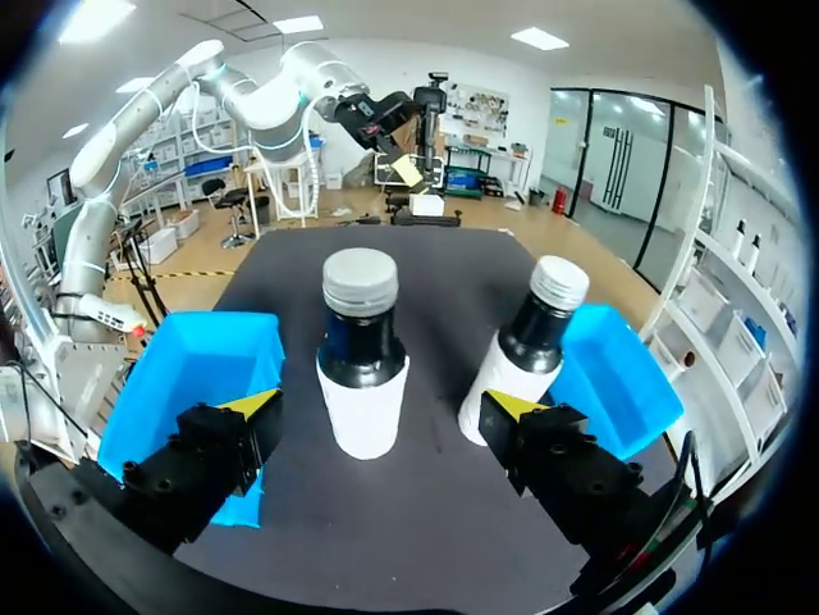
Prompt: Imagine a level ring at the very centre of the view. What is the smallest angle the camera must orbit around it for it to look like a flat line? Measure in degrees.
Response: 39°

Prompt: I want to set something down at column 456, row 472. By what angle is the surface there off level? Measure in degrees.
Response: 0°

